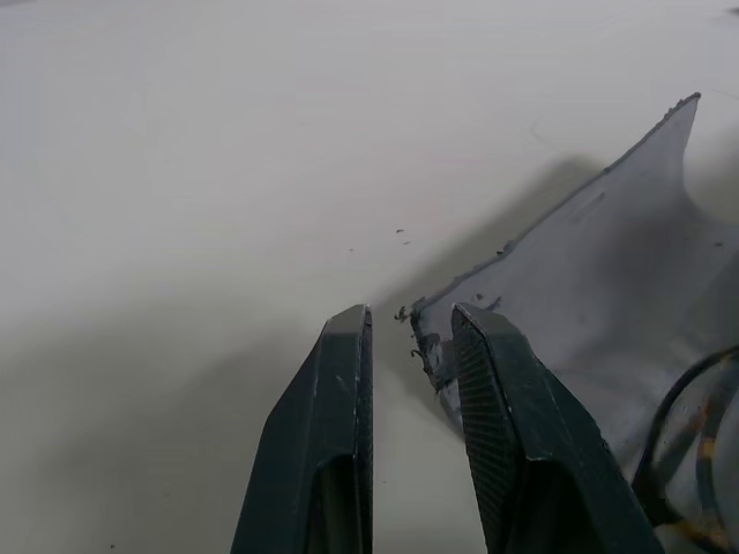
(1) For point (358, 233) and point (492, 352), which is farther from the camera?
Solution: Measured from the camera, the farther of point (358, 233) and point (492, 352) is point (358, 233).
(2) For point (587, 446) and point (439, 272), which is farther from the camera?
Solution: Measured from the camera, the farther of point (587, 446) and point (439, 272) is point (439, 272).
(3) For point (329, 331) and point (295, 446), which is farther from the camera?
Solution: Measured from the camera, the farther of point (329, 331) and point (295, 446) is point (329, 331).
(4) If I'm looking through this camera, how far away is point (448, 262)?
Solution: The distance from the camera to point (448, 262) is 6.9 inches.
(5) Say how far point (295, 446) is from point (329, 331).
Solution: As the crow flies, point (295, 446) to point (329, 331) is 1.0 inches.
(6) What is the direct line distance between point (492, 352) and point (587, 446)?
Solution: The estimated distance from point (587, 446) to point (492, 352) is 0.8 inches.
